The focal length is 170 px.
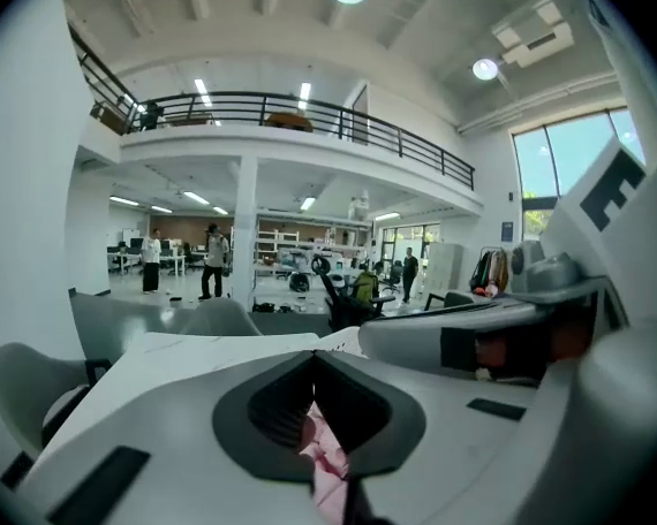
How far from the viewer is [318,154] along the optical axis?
8.156 ft

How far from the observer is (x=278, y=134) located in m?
2.187

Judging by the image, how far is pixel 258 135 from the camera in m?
2.108

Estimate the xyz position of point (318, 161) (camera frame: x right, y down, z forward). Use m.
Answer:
(-0.134, -1.598, 2.503)

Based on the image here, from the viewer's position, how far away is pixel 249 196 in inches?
89.87

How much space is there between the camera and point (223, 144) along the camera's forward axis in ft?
6.702

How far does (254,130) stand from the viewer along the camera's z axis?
6.805 ft

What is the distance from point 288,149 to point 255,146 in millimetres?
517

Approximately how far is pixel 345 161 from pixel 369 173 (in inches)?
18.46

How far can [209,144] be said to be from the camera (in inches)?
77.84

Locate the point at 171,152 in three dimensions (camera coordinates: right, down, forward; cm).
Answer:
(-243.7, -175.6, 180.2)

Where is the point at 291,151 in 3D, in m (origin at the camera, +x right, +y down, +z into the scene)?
(-0.553, -1.726, 2.357)

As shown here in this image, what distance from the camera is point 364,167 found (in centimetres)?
273.6

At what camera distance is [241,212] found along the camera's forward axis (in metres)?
2.275
